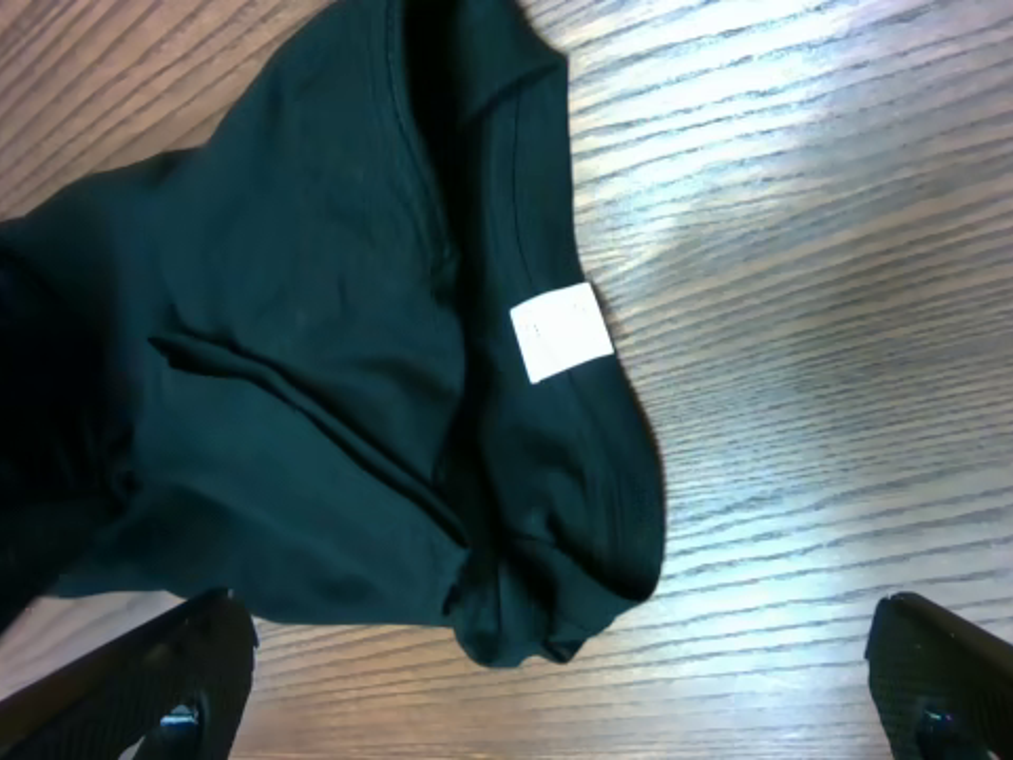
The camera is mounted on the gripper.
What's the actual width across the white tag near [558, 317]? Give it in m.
About 0.029 m.
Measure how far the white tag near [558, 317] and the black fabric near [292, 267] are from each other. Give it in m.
About 0.093 m.
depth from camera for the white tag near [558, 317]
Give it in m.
About 0.230 m.
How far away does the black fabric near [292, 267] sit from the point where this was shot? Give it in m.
About 0.235 m.
